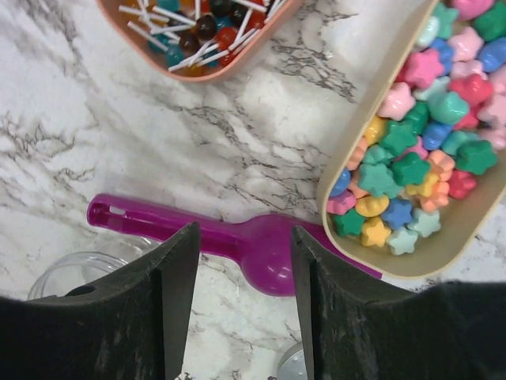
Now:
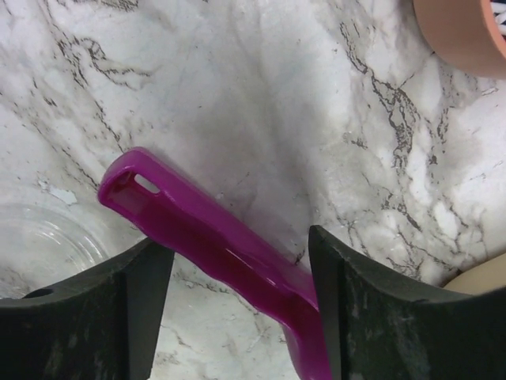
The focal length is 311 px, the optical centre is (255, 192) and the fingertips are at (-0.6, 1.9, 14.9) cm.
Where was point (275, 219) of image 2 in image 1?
[193, 206]
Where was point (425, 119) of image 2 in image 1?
[228, 111]
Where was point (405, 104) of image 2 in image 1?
[212, 110]
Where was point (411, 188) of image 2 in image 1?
[251, 148]
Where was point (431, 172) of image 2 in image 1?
[254, 134]
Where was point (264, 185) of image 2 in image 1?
[175, 191]
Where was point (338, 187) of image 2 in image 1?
[212, 170]
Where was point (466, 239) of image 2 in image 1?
[310, 157]
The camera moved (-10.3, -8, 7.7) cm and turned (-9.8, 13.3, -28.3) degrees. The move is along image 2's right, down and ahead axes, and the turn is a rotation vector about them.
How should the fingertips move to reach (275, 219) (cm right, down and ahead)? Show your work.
In image 1: (193, 206)
Lens distortion: small
With the camera's turn undone = (193, 206) rotated by (9.8, -13.3, 28.3) degrees = (129, 101)
Disparity in x = 129 - 275 = -146 px
Pixels from centre = 129 - 255 = -126 px
Depth = (focal length * move right - pixels from centre * move ahead) / disparity = (311 * (-10.3) - (-126) * 7.7) / (-146) = (-3203.3 - (-970.2)) / (-146) = -2233.1 / (-146) = 15.3 cm
Right of the camera = (x - centre x) * depth / focal length = (275 - 255) * 15.3 / 311 = 1.0 cm
Down from the camera = (y - centre y) * depth / focal length = (219 - 192) * 15.3 / 311 = 1.3 cm
Offset = (right, down, depth) - fingertips = (1.0, 1.3, 15.3) - (-0.6, 1.9, 14.9) = (1.6, -0.6, 0.4) cm
Would closing now pinch that exact spot? maybe
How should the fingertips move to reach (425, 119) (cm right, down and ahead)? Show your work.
In image 1: (228, 111)
Lens distortion: small
With the camera's turn undone = (228, 111) rotated by (9.8, -13.3, 28.3) degrees = (212, 27)
Disparity in x = 212 - 425 = -213 px
Pixels from centre = 212 - 255 = -43 px
Depth = (focal length * move right - pixels from centre * move ahead) / disparity = (311 * (-10.3) - (-43) * 7.7) / (-213) = (-3203.3 - (-331.1)) / (-213) = -2872.2 / (-213) = 13.5 cm
Right of the camera = (x - centre x) * depth / focal length = (425 - 255) * 13.5 / 311 = 7.4 cm
Down from the camera = (y - centre y) * depth / focal length = (119 - 192) * 13.5 / 311 = -3.2 cm
Offset = (right, down, depth) - fingertips = (7.4, -3.2, 13.5) - (-0.6, 1.9, 14.9) = (8.0, -5.1, -1.4) cm
Would closing now pinch that exact spot? no
